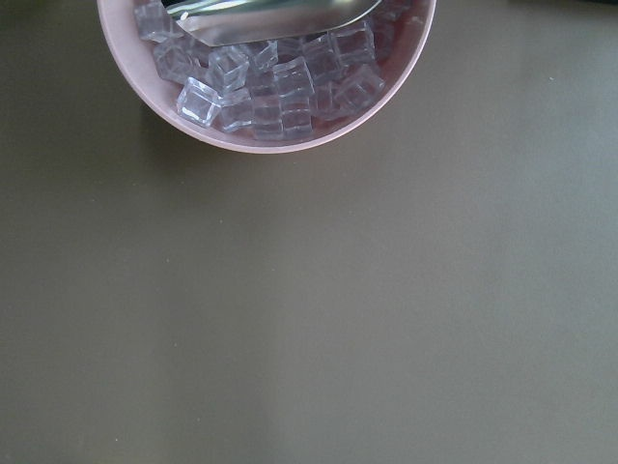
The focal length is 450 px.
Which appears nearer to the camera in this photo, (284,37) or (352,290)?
(284,37)

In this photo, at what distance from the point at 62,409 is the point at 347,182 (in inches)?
11.86

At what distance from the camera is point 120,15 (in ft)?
0.91

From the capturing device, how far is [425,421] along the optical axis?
36.7cm

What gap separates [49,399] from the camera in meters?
0.37

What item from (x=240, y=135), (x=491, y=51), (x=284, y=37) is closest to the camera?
(x=284, y=37)

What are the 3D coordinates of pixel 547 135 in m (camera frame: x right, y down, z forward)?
(0.189, -0.076, 0.356)

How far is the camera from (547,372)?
36.5 centimetres

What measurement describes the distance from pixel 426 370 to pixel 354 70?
241mm

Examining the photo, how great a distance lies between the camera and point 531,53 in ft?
1.16

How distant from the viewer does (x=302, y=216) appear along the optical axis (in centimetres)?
36.1

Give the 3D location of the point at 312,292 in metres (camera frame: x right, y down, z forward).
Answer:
(0.002, 0.050, 0.363)

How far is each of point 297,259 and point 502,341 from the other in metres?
0.18

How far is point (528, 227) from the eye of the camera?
0.36m

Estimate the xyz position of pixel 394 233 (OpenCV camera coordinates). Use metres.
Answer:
(0.068, 0.002, 0.361)

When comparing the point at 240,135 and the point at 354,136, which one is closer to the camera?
the point at 240,135

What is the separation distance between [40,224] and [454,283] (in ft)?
1.12

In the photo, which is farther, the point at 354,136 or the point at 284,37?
the point at 354,136

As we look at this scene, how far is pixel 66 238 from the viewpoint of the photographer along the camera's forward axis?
0.36 meters

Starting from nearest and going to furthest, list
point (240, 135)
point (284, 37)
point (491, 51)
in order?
point (284, 37), point (240, 135), point (491, 51)

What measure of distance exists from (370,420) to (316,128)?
240mm

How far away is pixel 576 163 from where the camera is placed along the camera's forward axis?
357 mm

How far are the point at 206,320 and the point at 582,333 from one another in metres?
0.31
